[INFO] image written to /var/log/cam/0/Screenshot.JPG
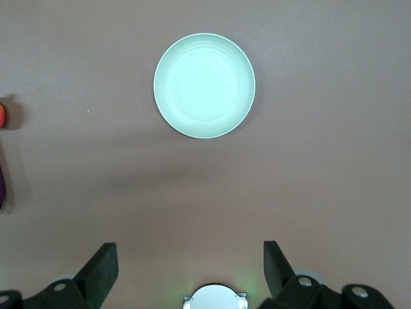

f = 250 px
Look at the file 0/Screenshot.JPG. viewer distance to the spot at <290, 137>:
0.59 meters
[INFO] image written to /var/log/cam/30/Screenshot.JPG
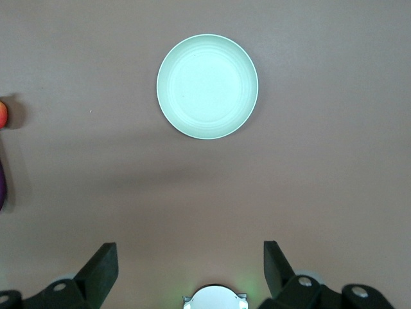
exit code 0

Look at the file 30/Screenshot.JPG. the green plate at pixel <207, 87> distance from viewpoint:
0.56 meters
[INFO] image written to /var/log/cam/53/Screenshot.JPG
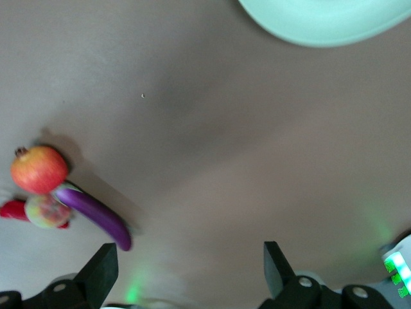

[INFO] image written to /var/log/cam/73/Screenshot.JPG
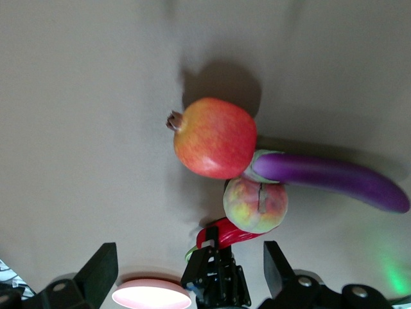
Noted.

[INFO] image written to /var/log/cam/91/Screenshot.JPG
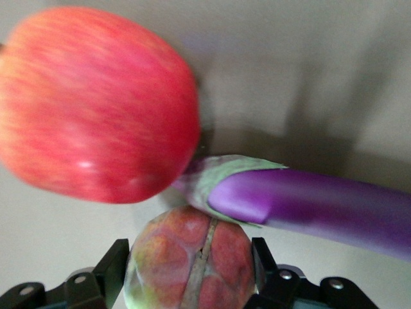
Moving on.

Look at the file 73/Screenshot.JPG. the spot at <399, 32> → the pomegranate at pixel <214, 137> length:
0.17 meters
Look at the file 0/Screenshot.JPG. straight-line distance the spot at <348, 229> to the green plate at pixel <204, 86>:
0.52 meters
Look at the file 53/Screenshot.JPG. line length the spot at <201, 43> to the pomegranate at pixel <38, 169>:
0.30 meters
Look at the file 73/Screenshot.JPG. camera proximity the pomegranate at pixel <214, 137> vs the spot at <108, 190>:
the pomegranate at pixel <214, 137>
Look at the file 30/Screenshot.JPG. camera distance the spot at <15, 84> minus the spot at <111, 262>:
0.44 meters
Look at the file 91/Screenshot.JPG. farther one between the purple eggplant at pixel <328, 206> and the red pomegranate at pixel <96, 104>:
the purple eggplant
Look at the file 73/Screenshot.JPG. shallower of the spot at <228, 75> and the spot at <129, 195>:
the spot at <228, 75>
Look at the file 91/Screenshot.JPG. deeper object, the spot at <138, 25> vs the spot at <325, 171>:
the spot at <325, 171>
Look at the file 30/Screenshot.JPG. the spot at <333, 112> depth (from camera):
0.57 meters
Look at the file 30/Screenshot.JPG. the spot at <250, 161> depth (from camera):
0.61 meters
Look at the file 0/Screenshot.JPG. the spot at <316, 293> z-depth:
0.10 meters
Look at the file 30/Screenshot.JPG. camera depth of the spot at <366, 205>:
0.62 meters
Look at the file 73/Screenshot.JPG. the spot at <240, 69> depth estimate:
0.22 meters
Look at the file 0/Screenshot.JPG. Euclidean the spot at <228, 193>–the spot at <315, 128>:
0.26 meters
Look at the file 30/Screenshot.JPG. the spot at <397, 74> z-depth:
0.54 meters
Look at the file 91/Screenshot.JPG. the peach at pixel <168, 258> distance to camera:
0.12 meters
